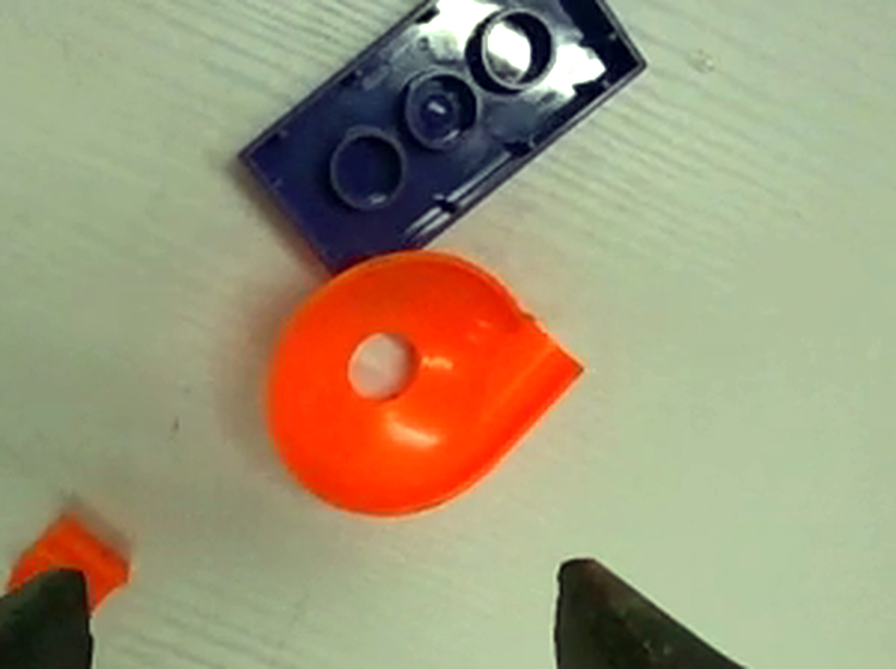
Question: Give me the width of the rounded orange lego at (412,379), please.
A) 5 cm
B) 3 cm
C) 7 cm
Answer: A) 5 cm

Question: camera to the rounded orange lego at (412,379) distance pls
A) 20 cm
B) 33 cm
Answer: A) 20 cm

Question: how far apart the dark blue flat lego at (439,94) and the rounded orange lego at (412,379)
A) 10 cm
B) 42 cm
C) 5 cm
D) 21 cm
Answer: C) 5 cm

